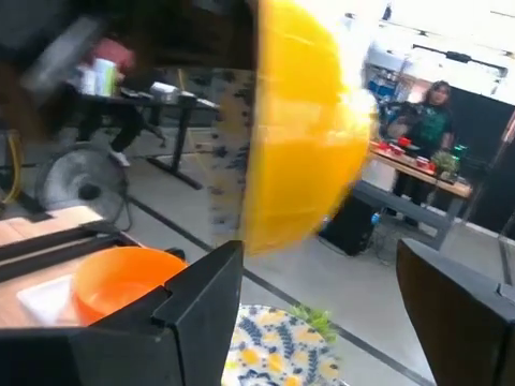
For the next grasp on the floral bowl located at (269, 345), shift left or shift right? left
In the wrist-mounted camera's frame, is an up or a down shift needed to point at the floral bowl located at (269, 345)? down
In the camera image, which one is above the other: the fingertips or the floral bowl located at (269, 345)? the fingertips
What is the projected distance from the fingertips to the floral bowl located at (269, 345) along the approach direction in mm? 171 millimeters
